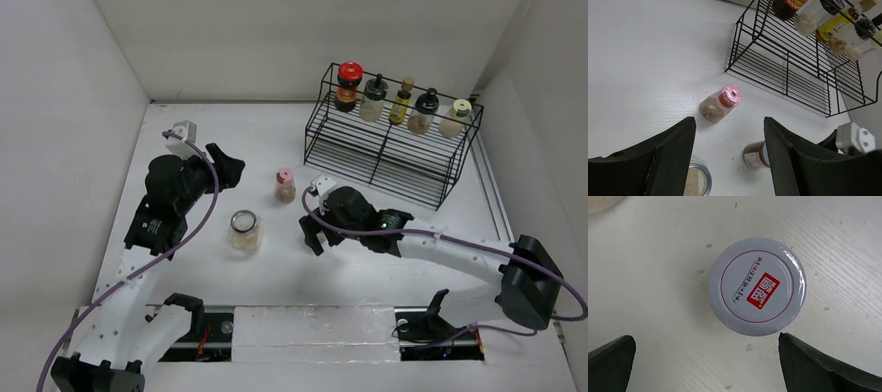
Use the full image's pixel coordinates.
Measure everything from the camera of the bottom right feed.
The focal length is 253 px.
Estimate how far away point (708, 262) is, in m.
0.250
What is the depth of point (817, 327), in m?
0.244
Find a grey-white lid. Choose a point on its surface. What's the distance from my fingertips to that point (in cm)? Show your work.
Where the fingertips would meet: at (706, 339), depth: about 14.9 cm
Grey-white lid: at (756, 286), depth: about 15.4 cm
Forward = object depth - fingertip depth = 15.4 - 14.9 = 0.5 cm
Right of the fingertips: about 3.1 cm
Down from the fingertips: about -3.2 cm
Straight-line distance = sqrt(forward^2 + right^2 + down^2) = sqrt(0.5^2 + 3.1^2 + (-3.2)^2) = 4.5 cm
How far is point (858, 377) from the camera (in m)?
0.081
